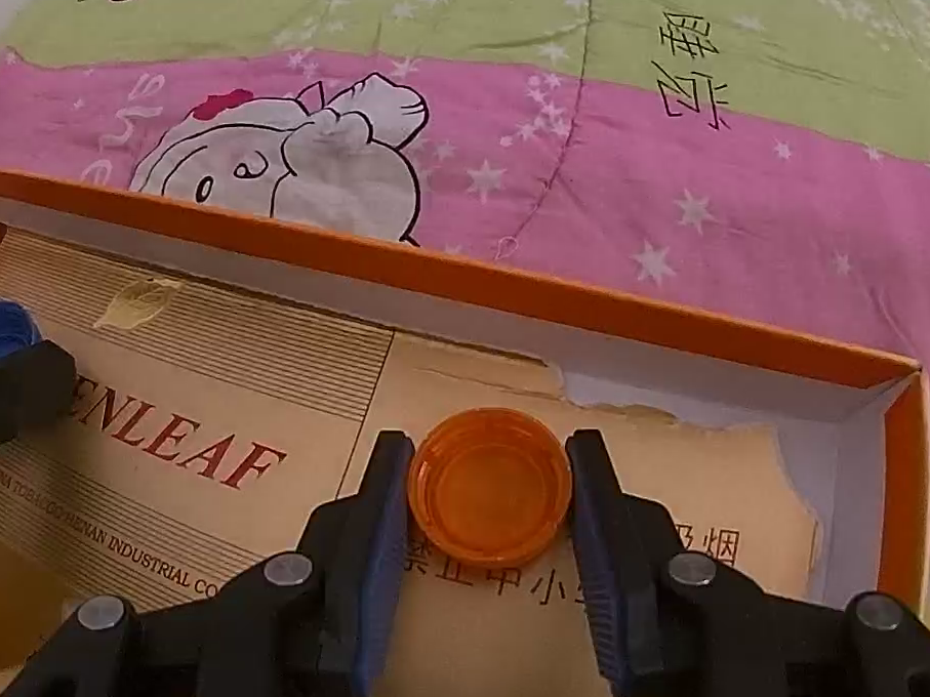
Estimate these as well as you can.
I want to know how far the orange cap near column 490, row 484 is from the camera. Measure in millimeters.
It's about 119 mm away.
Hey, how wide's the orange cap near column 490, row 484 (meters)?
roughly 0.031 m
